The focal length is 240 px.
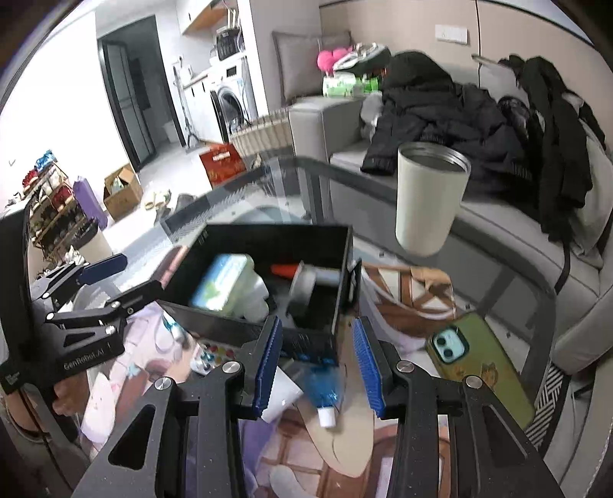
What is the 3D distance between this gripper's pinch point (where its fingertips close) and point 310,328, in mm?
105

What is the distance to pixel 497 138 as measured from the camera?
1.378 feet

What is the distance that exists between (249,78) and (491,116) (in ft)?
4.30

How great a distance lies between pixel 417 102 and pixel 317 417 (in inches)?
36.57

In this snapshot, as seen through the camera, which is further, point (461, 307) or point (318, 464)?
point (461, 307)

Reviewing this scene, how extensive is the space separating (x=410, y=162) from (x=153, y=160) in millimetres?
3475

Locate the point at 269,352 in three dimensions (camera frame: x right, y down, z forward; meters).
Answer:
(-0.020, 0.036, 0.092)

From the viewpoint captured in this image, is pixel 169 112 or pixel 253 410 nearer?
pixel 253 410

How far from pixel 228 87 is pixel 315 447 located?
1.79 m

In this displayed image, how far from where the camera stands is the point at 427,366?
0.19m

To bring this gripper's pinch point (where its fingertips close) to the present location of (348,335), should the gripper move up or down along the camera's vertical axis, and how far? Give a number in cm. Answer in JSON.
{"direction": "down", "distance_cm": 3.3}

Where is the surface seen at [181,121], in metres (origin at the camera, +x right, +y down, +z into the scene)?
(-1.686, -1.792, 2.149)

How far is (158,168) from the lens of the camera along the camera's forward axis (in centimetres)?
214.5

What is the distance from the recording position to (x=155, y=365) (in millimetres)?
214

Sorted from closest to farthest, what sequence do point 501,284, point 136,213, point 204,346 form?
1. point 204,346
2. point 501,284
3. point 136,213

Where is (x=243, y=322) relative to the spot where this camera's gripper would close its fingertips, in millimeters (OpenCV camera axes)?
(-56, 6, 36)

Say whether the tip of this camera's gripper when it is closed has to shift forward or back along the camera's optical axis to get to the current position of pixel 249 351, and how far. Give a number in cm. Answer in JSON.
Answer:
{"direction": "back", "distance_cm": 3.8}

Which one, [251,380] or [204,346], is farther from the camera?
[204,346]

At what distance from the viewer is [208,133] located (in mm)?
2123

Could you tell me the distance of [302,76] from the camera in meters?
1.01

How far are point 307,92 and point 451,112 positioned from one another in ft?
2.92

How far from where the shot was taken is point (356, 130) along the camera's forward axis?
79.0 centimetres

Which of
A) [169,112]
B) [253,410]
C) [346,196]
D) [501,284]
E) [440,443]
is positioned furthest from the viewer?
[169,112]

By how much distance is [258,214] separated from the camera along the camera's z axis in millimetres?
437

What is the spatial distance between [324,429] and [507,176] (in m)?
0.68

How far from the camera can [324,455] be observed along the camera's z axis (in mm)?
150

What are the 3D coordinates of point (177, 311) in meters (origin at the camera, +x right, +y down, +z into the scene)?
(-0.129, 0.042, 0.185)
